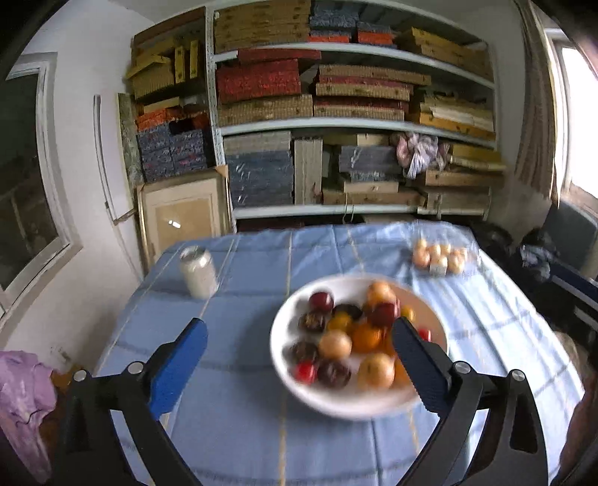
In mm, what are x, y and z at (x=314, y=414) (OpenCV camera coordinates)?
(17, 196, 233)

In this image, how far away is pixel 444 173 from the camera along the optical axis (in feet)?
3.641

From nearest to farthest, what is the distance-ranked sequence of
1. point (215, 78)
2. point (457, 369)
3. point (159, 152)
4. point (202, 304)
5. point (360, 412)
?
point (457, 369), point (360, 412), point (202, 304), point (215, 78), point (159, 152)

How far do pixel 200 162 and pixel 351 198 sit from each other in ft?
3.178

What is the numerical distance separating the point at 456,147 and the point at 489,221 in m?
0.680

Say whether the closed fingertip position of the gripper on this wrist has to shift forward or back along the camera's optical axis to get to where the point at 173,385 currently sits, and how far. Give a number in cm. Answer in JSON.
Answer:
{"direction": "back", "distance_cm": 6.0}

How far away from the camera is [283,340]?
31.1cm

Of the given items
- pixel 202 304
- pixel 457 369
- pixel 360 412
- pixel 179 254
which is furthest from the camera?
pixel 179 254

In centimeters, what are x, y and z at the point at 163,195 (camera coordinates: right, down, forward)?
(-84.3, -36.1, 120.0)

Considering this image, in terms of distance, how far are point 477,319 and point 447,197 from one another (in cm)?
117.2

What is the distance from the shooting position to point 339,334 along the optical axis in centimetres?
28.4

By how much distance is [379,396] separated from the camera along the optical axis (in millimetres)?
235

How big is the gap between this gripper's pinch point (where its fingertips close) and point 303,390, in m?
0.168

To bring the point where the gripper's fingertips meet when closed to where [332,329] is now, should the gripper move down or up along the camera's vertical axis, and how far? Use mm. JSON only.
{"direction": "down", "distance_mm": 69}

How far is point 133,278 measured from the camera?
4.093 feet

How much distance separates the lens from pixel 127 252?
1.189 m

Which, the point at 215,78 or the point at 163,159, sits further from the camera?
the point at 163,159

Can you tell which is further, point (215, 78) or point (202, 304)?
point (215, 78)

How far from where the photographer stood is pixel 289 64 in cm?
85.6

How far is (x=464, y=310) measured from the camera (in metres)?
0.345

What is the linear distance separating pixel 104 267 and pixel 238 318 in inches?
47.62

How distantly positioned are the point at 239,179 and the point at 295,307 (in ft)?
3.728

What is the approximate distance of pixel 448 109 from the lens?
982mm

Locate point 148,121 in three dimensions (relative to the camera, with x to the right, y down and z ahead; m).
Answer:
(-1.017, -0.891, 1.096)

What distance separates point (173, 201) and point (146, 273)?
0.593 metres

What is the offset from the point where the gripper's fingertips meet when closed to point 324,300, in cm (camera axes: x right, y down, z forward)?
(3.7, 3.7, 22.2)

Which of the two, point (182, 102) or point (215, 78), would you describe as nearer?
point (215, 78)
